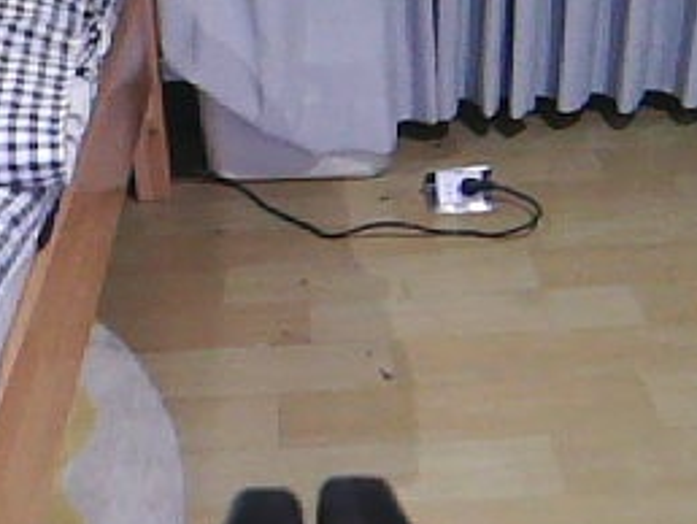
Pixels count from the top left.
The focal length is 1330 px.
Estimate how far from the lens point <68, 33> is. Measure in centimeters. Close to 149.8 centimeters.
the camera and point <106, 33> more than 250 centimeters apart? No
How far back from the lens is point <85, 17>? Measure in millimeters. Maybe 1592 millimeters.
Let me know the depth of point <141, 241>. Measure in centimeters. Close to 222.6 centimeters.
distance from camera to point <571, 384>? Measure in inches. Looks like 71.7 inches.
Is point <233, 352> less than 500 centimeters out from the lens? Yes
